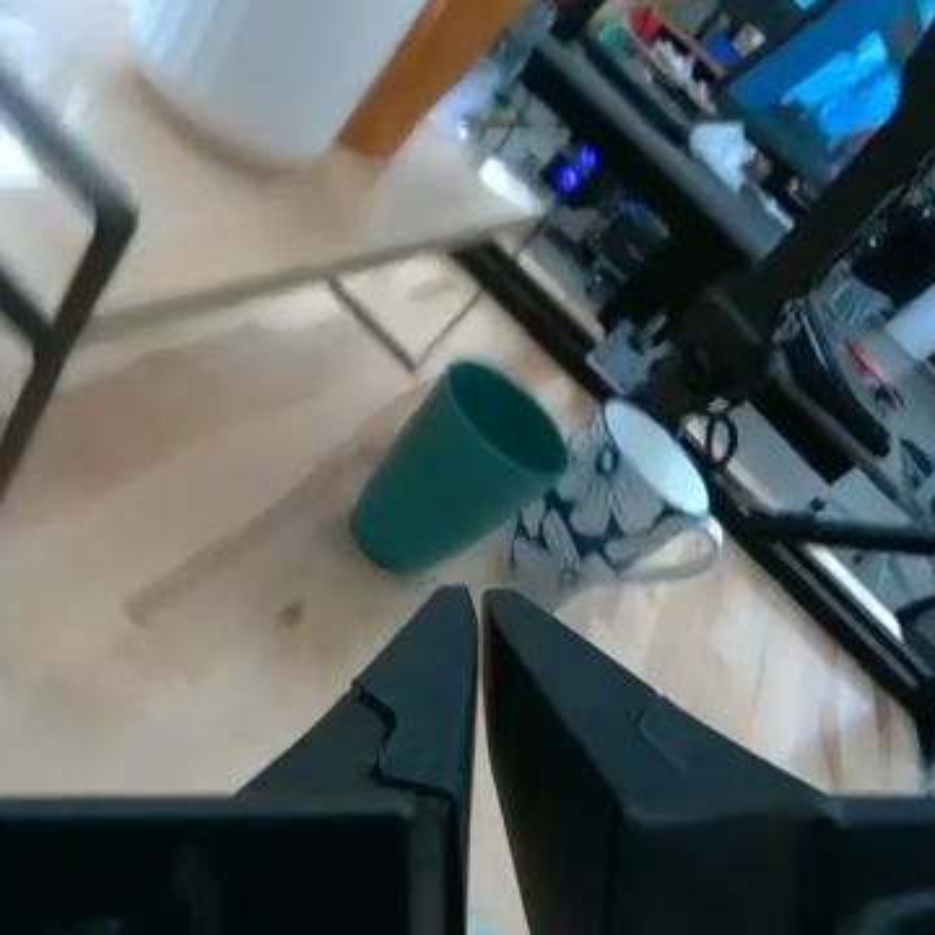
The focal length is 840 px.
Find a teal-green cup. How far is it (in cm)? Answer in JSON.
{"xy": [479, 455], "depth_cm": 37.4}
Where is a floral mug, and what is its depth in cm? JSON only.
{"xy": [622, 505], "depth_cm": 46.2}
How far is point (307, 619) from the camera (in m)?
0.34
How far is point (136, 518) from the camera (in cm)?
32.5
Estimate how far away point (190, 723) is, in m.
0.28
